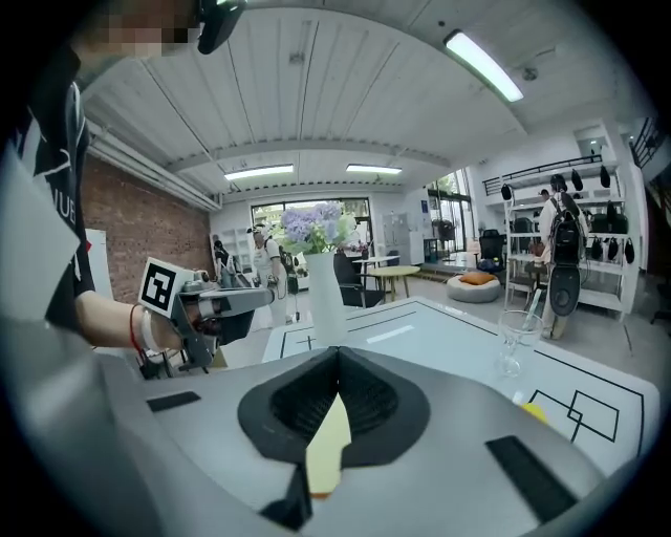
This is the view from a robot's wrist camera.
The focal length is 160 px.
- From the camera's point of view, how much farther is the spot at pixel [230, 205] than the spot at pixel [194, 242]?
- My estimate is 0.80 m.
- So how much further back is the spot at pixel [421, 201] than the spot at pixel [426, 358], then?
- Depth difference is 4.34 m.
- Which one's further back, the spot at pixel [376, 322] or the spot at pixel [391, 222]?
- the spot at pixel [391, 222]
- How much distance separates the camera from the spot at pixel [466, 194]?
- It's roughly 4.69 m from the lens.
